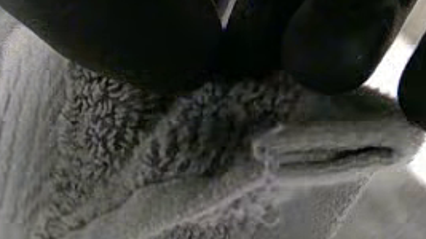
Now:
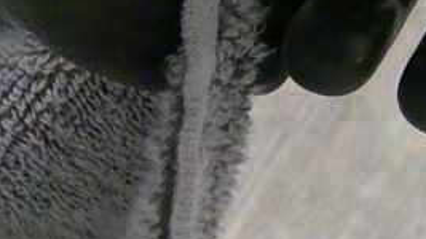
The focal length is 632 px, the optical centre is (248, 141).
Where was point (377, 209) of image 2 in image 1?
out of view
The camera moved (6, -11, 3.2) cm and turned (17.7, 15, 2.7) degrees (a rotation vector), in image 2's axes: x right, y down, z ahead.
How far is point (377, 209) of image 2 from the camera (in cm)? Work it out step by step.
Same point in image 1: out of view, so can't triangulate
Depth by eye: about 60.6 cm
